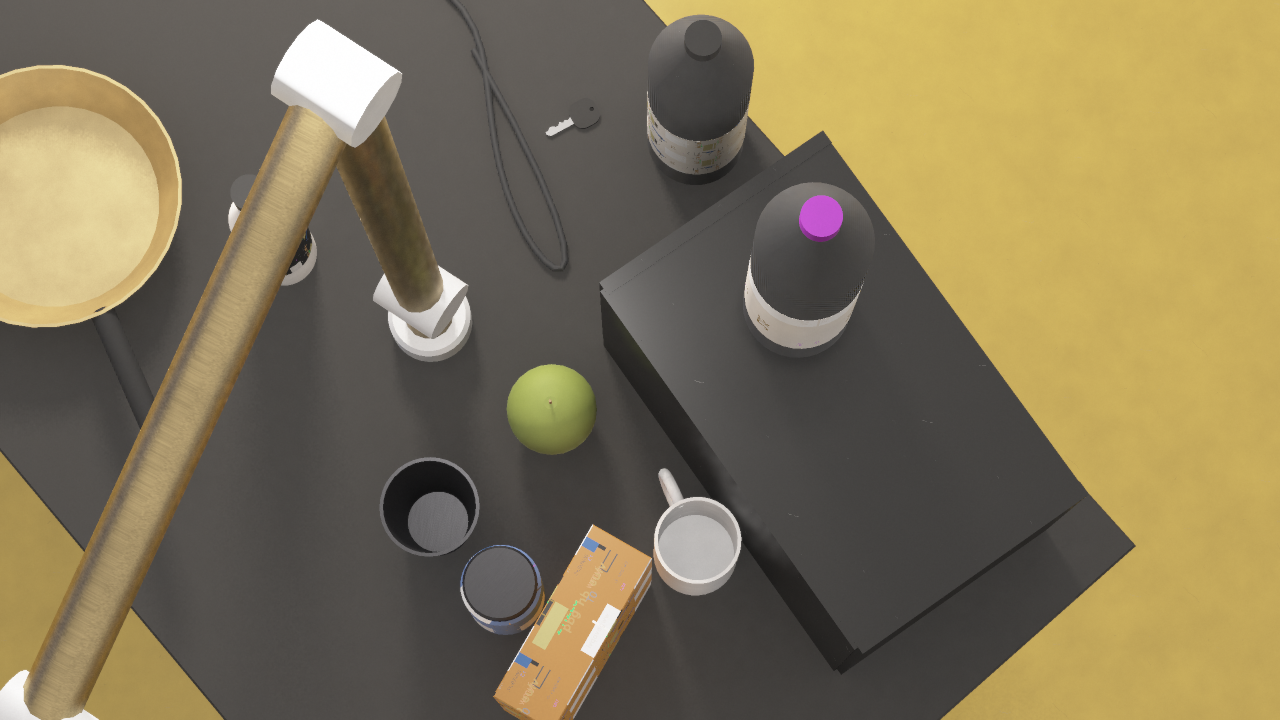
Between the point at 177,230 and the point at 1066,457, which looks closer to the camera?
the point at 177,230

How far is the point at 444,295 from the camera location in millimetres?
2353

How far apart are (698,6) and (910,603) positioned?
1.143m

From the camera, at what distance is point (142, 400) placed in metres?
2.434

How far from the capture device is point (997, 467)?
2.244m

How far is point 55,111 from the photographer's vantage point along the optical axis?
2.541m

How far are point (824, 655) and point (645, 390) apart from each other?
280mm

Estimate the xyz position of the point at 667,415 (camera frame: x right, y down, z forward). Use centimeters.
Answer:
(2.3, 4.7, 238.8)

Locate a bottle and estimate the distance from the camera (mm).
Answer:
(807, 268), 2005 mm

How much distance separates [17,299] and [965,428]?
86.8 centimetres

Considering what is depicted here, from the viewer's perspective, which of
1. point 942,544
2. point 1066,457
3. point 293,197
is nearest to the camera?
point 293,197

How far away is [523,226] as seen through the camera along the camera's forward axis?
8.265ft

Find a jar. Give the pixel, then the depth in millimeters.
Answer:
(502, 589), 2347 millimeters

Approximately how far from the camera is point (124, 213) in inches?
99.35

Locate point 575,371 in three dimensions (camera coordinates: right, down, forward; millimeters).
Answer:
(-57, 10, 2457)

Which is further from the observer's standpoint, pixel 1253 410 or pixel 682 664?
pixel 1253 410

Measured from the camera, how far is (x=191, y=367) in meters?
1.764

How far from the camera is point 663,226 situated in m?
2.526

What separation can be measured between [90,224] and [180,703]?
2.367ft
